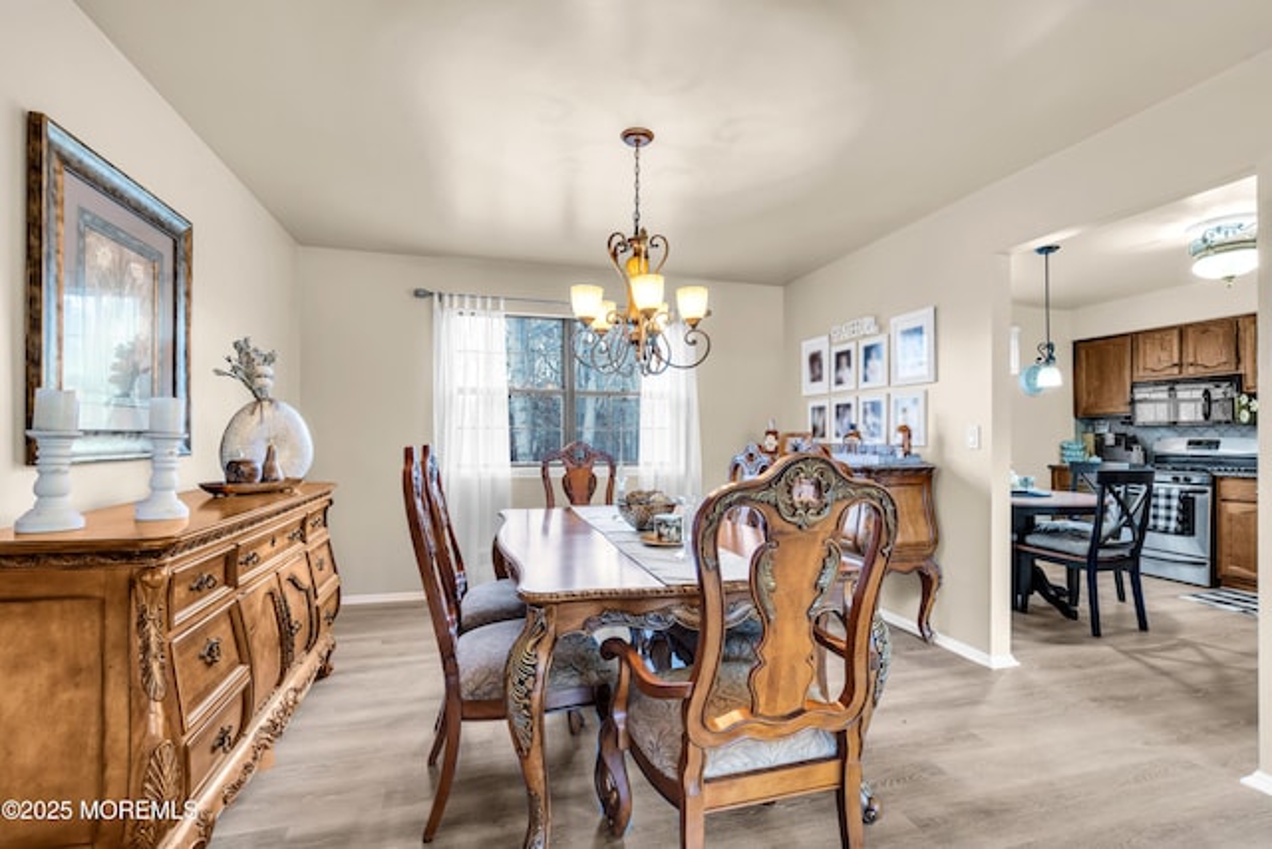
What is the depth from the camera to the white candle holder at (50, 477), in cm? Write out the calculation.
Edge pixels: (49, 431), (49, 534)
Physical size across the line of sight ~ 25.0 cm
Apparent size = 534 - 431 = 103 px
Focal length ~ 610 px
Distance from the camera = focal length * physical size / apparent size = 610 * 25.0 / 103 = 148.1 cm
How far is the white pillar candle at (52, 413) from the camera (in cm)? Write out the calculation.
Edge pixels: (33, 410), (78, 410)
Physical size across the line of sight ~ 10.9 cm
Apparent size = 78 - 33 = 45 px
Distance from the camera = focal length * physical size / apparent size = 610 * 10.9 / 45 = 147.8 cm
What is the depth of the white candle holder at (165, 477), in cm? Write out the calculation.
Edge pixels: (162, 434), (161, 521)
Physical size across the line of sight ~ 24.5 cm
Apparent size = sqrt((162 - 161)**2 + (521 - 434)**2) = 87 px
Distance from the camera = focal length * physical size / apparent size = 610 * 24.5 / 87 = 171.8 cm
